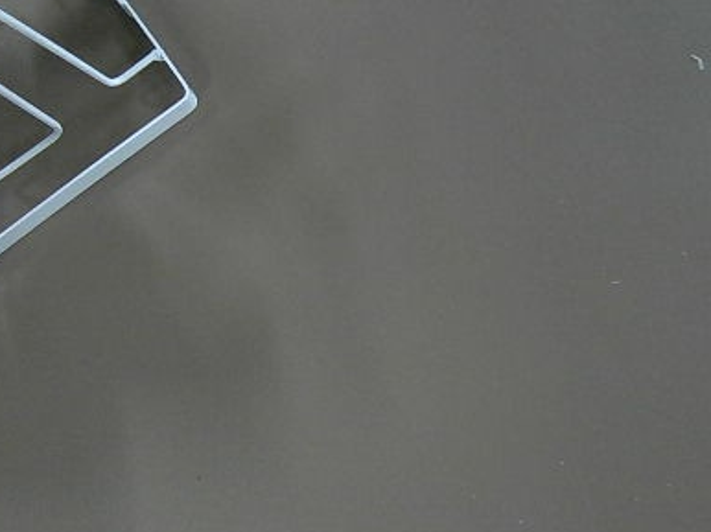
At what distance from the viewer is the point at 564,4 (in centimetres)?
38.6

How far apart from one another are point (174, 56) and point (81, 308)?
0.124 metres

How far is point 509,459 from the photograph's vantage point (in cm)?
36.2

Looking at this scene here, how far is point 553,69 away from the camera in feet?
1.256

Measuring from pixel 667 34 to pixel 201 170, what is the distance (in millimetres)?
217

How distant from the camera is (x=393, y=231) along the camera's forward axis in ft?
1.247

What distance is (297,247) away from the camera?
1.257ft

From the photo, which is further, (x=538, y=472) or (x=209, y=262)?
(x=209, y=262)

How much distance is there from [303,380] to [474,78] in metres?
0.155

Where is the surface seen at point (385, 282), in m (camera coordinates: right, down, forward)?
(0.013, 0.007, 0.377)

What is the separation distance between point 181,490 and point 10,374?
95mm

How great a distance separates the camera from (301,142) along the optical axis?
0.389m

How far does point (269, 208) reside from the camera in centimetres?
38.7

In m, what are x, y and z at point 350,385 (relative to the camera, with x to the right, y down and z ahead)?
(-0.002, 0.052, 0.373)

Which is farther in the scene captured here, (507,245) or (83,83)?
(83,83)

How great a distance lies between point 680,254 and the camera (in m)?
0.367

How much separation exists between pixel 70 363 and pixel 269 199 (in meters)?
0.116

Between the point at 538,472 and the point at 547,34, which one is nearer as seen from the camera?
the point at 538,472

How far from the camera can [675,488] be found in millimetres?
355

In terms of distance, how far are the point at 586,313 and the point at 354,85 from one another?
0.145m

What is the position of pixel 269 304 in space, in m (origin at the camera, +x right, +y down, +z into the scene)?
(-0.038, 0.017, 0.381)
